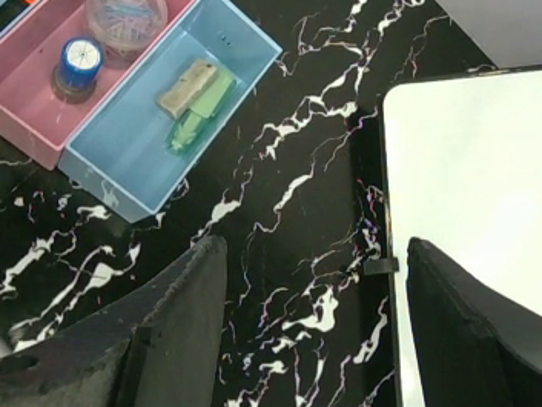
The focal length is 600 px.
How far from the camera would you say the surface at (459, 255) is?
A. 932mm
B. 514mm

B.

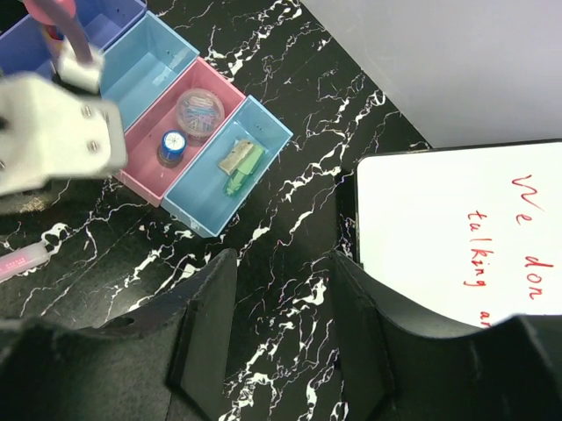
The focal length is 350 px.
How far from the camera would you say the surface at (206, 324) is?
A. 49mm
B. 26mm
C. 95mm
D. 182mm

C.

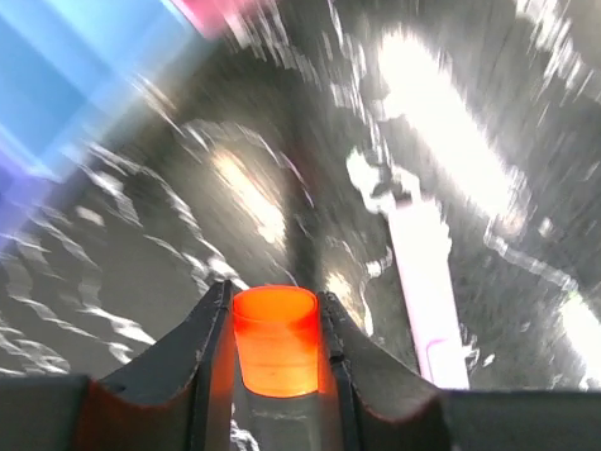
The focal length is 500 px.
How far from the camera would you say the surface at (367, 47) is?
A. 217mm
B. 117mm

A.

